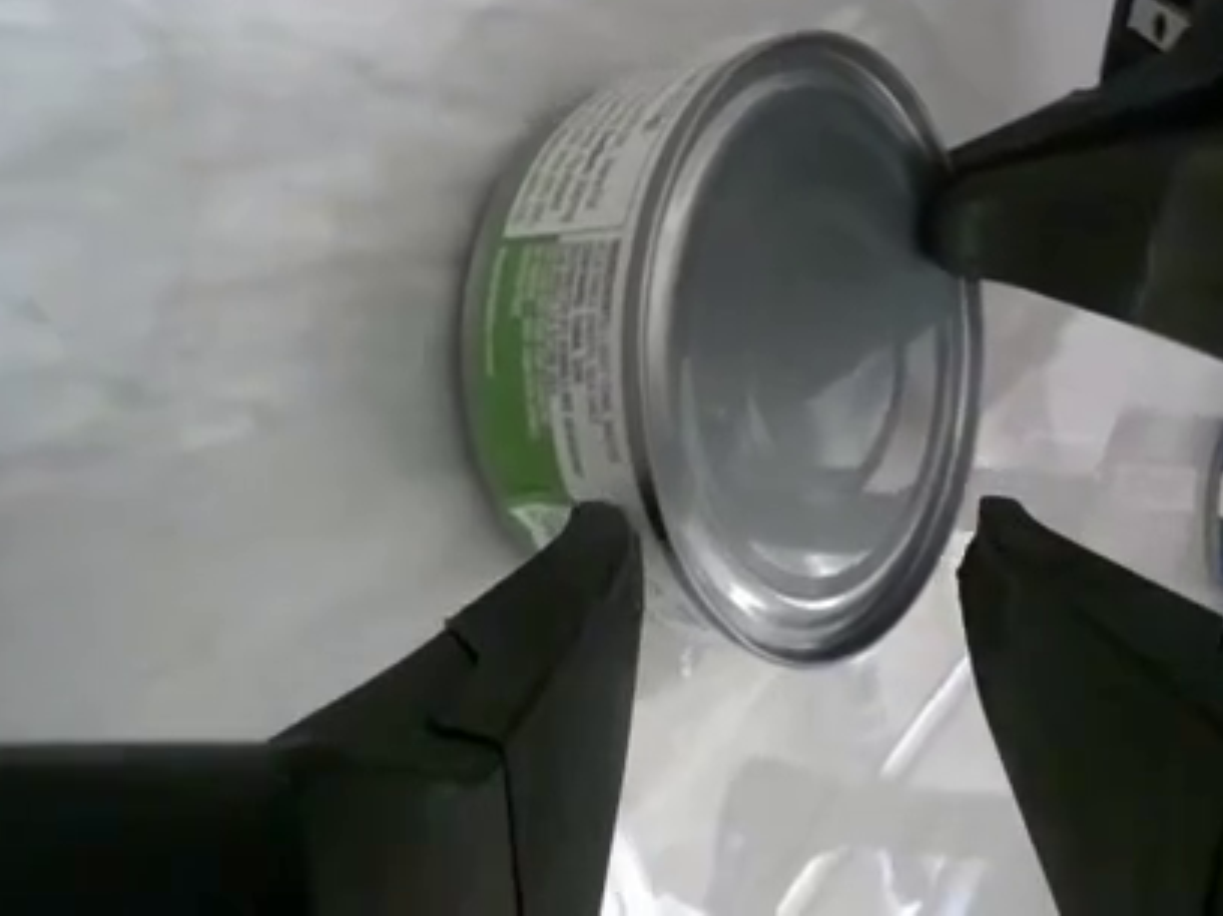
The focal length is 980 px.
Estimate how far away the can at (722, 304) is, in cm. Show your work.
Actual span ≈ 6.9 cm
Opposite edges: (722, 52), (722, 632)
Span in pixels = 632 − 52 = 580 px
Depth = focal length × actual span ÷ span in pixels = 980 × 6.9 ÷ 580 = 11.7 cm
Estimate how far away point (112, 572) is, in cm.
9.7
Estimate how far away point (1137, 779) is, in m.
0.069
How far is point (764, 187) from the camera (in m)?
0.122
